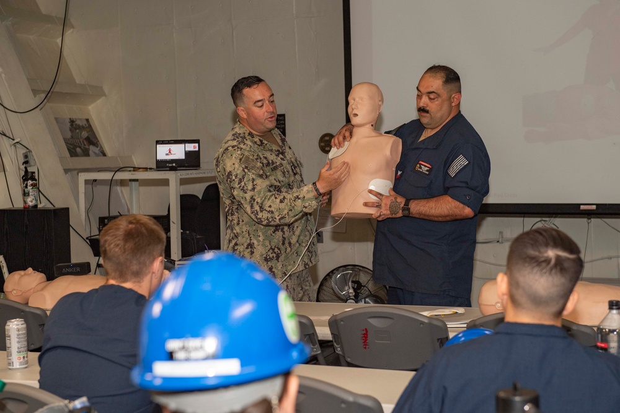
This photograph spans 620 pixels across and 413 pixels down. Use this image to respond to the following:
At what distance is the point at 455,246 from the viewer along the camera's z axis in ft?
10.4

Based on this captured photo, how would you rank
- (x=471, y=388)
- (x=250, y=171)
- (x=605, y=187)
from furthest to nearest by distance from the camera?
1. (x=605, y=187)
2. (x=250, y=171)
3. (x=471, y=388)

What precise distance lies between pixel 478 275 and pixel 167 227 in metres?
2.51

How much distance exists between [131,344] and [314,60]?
3943mm

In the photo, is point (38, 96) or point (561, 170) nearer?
point (561, 170)

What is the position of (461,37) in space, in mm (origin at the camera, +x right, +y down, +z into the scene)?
(1005, -1122, 4180)

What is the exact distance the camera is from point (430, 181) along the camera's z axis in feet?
10.5

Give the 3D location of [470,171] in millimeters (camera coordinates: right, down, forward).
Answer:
(773, -170, 3039)

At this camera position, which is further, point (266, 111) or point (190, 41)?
point (190, 41)

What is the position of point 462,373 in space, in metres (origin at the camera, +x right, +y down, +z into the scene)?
(0.31, 0.34, 1.29)

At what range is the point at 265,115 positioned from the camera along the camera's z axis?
3094 mm

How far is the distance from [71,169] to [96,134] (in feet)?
2.15

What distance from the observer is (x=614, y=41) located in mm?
3840

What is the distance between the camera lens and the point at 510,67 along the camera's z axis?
4125mm

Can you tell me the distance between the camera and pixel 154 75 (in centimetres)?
583

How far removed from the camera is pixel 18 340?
7.05 feet

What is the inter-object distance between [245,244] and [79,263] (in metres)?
0.95

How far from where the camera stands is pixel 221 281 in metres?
0.69

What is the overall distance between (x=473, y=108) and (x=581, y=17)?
846 mm

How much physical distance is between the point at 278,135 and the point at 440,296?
1181 mm

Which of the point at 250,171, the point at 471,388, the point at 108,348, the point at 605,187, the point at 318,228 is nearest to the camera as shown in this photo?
the point at 471,388

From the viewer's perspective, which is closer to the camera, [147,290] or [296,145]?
[147,290]

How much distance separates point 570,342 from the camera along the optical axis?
129 centimetres
